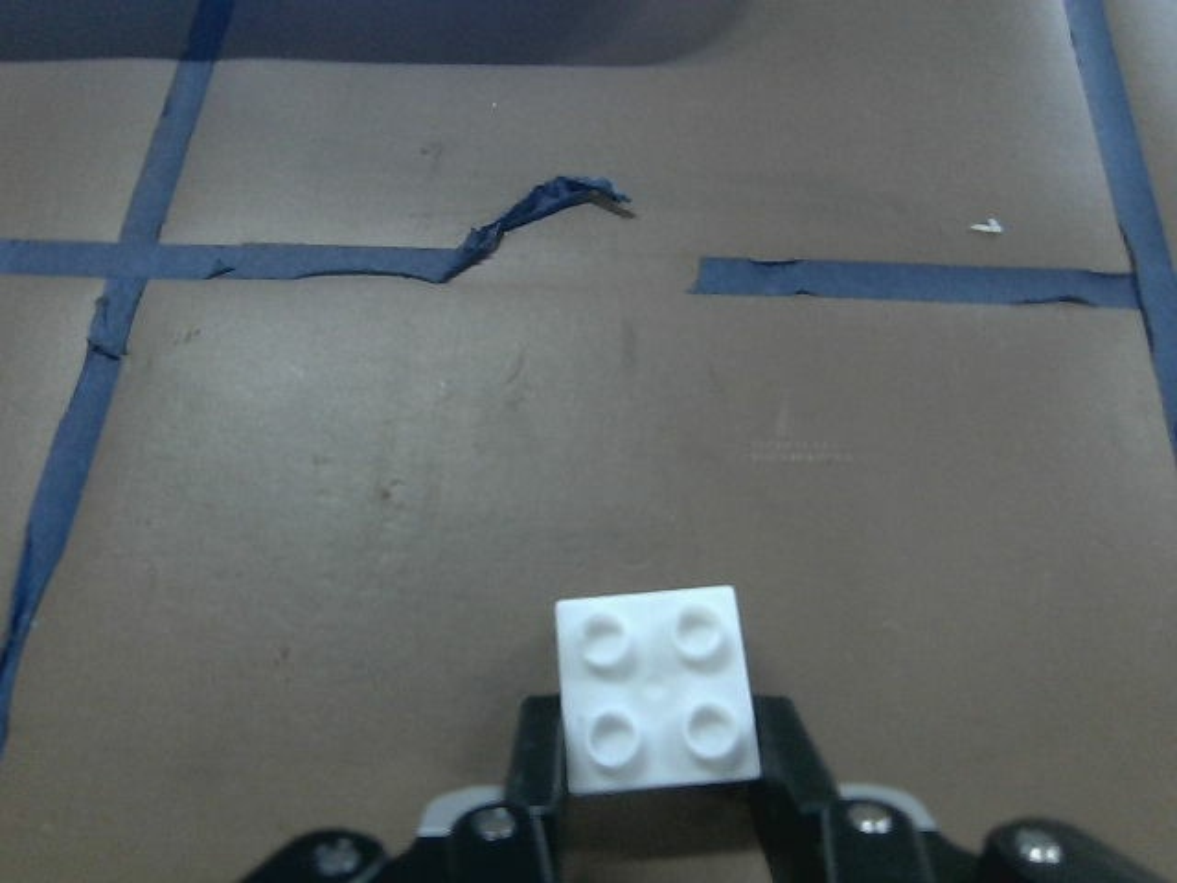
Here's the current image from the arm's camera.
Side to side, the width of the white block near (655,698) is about 32mm.
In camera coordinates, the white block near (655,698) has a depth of 144mm.
